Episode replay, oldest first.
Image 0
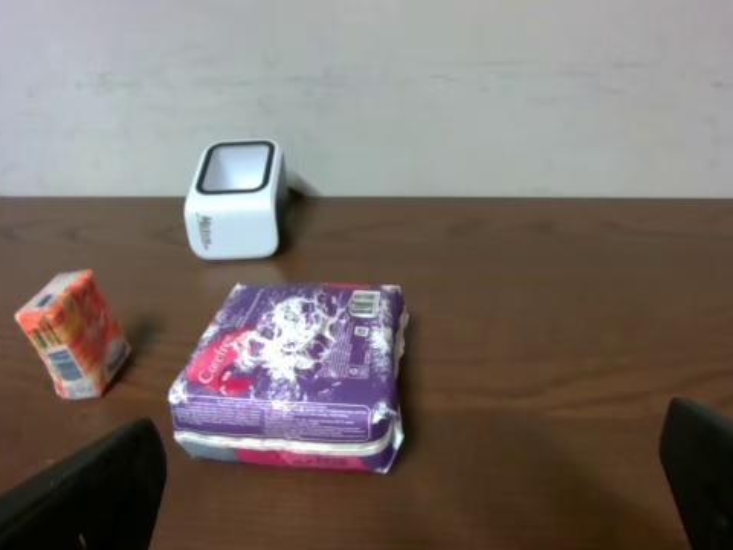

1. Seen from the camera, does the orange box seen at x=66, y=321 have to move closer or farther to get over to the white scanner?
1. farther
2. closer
1
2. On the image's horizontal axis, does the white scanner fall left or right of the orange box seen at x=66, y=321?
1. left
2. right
2
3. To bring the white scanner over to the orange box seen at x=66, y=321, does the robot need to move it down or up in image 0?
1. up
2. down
2
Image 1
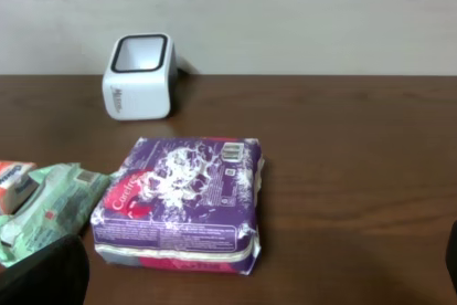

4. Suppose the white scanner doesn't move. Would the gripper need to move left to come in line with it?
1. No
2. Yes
2
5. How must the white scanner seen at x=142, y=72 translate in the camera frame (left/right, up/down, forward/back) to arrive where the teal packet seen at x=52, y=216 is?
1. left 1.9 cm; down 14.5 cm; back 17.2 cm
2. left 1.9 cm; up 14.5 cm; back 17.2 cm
1
